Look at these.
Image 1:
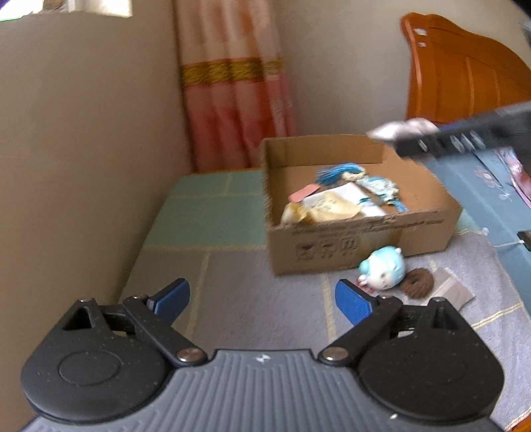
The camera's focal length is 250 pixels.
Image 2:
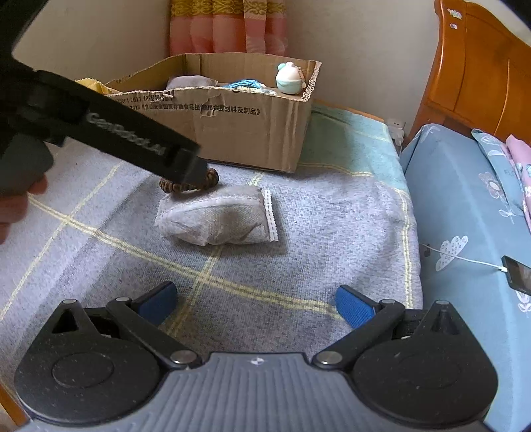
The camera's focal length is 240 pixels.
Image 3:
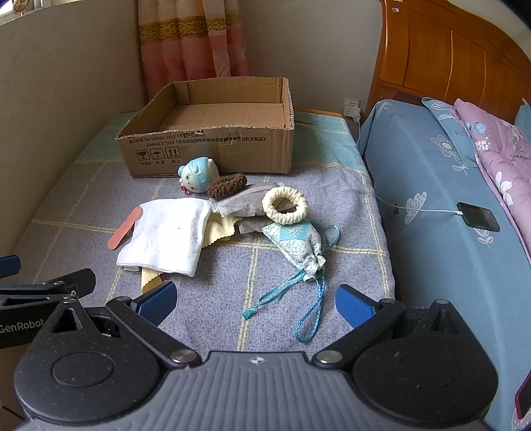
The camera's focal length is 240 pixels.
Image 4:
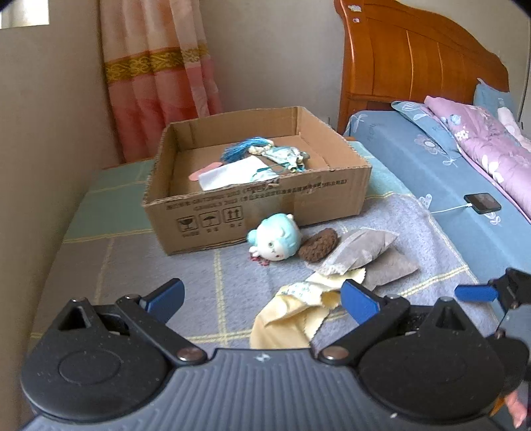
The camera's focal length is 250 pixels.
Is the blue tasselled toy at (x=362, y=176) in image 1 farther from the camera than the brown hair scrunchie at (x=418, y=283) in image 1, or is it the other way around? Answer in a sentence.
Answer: In terms of distance to the camera, between the blue tasselled toy at (x=362, y=176) in image 1 and the brown hair scrunchie at (x=418, y=283) in image 1 the larger belongs to the blue tasselled toy.
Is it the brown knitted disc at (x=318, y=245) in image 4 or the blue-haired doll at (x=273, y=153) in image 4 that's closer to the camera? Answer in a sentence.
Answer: Between the brown knitted disc at (x=318, y=245) in image 4 and the blue-haired doll at (x=273, y=153) in image 4, the one that comes first in depth is the brown knitted disc.
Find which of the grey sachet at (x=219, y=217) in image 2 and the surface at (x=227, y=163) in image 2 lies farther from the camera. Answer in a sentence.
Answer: Comparing how far the grey sachet at (x=219, y=217) in image 2 and the surface at (x=227, y=163) in image 2 are from the camera, the farther is the surface at (x=227, y=163) in image 2.
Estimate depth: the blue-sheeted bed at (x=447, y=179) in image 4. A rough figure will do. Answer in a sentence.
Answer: The blue-sheeted bed at (x=447, y=179) in image 4 sits 582 millimetres from the camera.
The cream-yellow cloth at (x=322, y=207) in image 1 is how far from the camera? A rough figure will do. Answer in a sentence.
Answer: The estimated depth of the cream-yellow cloth at (x=322, y=207) in image 1 from the camera is 315 millimetres.
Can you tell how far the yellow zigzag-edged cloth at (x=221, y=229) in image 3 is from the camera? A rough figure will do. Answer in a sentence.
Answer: The image puts the yellow zigzag-edged cloth at (x=221, y=229) in image 3 at a depth of 272 millimetres.
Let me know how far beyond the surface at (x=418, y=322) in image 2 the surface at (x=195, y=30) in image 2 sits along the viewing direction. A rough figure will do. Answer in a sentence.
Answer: The surface at (x=195, y=30) in image 2 is more remote from the camera than the surface at (x=418, y=322) in image 2 by 452 millimetres.
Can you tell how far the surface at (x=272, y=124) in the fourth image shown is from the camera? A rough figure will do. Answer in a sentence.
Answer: Relative to the camera, the surface at (x=272, y=124) in the fourth image shown sits at a depth of 444 millimetres.
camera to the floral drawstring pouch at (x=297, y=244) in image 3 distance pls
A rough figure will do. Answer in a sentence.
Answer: Along the camera's viewing axis, the floral drawstring pouch at (x=297, y=244) in image 3 is 241 millimetres out.
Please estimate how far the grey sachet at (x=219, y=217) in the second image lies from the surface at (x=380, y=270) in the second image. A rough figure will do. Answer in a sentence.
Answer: Going straight from the grey sachet at (x=219, y=217) in the second image to the surface at (x=380, y=270) in the second image covers 122 millimetres.
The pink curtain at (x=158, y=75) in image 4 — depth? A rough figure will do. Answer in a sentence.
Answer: From the lens, the pink curtain at (x=158, y=75) in image 4 is about 546 millimetres away.
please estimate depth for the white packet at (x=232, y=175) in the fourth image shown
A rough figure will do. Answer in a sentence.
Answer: The white packet at (x=232, y=175) in the fourth image shown appears at a camera distance of 327 millimetres.
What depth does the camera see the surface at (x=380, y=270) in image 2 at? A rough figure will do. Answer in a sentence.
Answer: The camera sees the surface at (x=380, y=270) in image 2 at a depth of 163 millimetres.
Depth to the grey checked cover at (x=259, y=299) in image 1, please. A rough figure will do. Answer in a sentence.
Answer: The camera is separated from the grey checked cover at (x=259, y=299) in image 1 by 264 millimetres.
